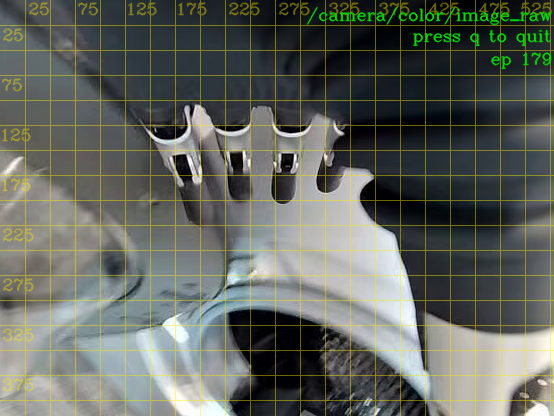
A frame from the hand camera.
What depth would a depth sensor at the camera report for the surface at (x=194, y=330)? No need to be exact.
0.44 m
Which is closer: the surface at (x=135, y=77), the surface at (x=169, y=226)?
the surface at (x=135, y=77)
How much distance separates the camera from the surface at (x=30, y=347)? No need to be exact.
0.22 m
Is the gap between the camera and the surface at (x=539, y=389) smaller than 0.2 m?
yes
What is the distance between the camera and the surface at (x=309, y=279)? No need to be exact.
0.32 m
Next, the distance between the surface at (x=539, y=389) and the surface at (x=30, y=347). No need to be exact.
0.29 m
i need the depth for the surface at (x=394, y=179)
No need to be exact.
0.07 m
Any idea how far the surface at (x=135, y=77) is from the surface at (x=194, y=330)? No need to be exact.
0.41 m
